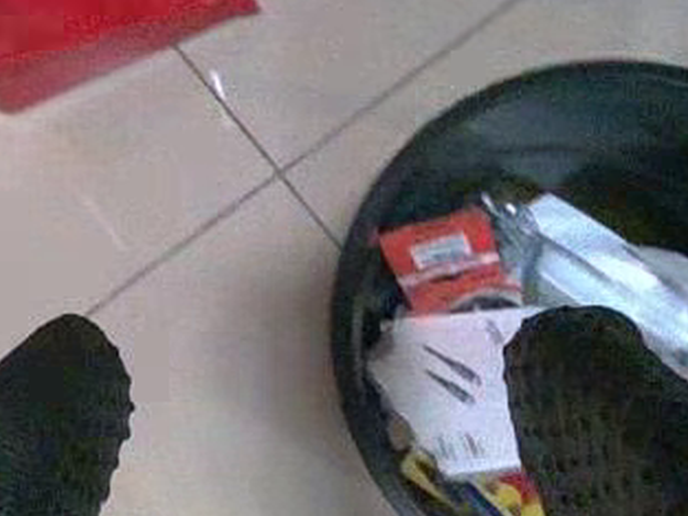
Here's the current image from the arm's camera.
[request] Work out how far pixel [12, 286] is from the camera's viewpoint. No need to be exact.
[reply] The depth is 0.65 meters.
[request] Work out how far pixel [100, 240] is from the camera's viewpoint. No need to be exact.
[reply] The depth is 0.67 meters.
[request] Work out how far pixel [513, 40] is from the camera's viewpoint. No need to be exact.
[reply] The depth is 0.70 meters.
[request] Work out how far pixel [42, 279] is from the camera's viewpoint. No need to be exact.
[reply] The depth is 0.66 meters.
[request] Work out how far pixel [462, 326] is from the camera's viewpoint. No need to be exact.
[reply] The depth is 0.49 meters.
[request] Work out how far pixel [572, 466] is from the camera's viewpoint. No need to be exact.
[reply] The depth is 0.09 meters.
